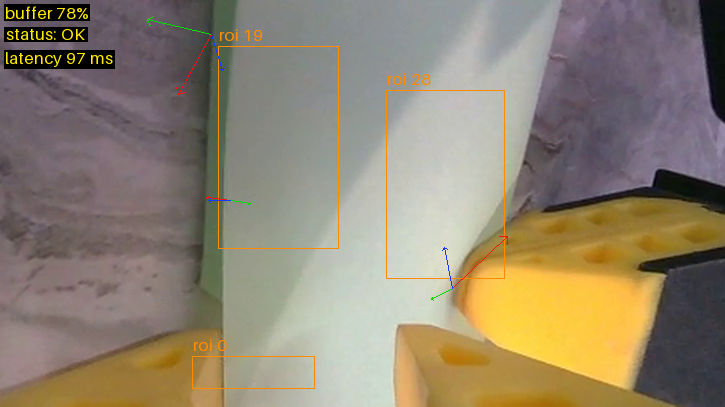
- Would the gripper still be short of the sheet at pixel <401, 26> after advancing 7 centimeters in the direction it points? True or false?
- false
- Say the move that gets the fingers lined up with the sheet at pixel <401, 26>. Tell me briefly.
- 1.6 centimeters right and 3.9 centimeters up, then it's aligned.
